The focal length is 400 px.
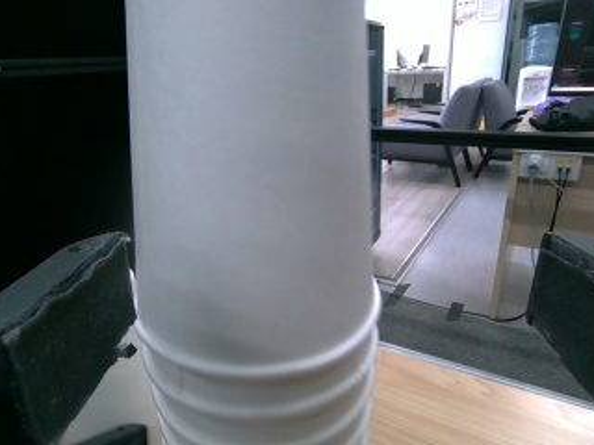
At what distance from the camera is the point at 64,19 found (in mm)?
983

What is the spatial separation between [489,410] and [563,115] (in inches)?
46.76

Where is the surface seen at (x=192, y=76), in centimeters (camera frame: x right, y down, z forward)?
(-2.4, -3.4, 9.4)

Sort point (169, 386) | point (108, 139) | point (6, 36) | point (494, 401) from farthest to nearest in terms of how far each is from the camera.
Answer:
point (108, 139), point (6, 36), point (494, 401), point (169, 386)

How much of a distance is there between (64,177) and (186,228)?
3.706 ft

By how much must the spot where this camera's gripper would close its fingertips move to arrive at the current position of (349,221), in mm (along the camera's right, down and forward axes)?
(6, -7, 2)

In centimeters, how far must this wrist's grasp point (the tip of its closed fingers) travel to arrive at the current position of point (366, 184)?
2.3

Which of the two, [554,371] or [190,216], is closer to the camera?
[190,216]

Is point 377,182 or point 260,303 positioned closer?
point 260,303

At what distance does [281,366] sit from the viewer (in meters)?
0.114

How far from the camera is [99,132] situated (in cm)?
112.7

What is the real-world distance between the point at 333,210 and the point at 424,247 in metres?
2.230

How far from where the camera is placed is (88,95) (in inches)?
42.34

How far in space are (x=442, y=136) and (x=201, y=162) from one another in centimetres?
110.3

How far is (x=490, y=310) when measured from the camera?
1634 millimetres

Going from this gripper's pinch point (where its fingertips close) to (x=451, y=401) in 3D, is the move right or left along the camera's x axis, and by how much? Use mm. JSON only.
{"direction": "right", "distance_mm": 160}

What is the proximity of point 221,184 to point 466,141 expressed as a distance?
3.603 feet

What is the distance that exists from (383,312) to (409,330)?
14.7 cm

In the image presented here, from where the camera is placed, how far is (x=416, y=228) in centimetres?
247.6

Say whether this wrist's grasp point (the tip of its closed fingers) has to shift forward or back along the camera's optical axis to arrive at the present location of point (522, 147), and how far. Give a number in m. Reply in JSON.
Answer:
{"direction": "forward", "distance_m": 0.904}

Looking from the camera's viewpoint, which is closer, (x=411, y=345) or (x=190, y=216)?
(x=190, y=216)

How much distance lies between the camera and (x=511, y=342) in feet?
4.909

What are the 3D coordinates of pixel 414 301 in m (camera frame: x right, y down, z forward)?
(0.515, 0.345, 1.766)

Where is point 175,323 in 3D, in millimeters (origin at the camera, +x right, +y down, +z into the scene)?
(-35, 29, 115)

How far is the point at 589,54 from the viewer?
56.16 inches

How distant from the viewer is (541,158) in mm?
1320

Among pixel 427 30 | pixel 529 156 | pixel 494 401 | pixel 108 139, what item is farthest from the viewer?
pixel 427 30
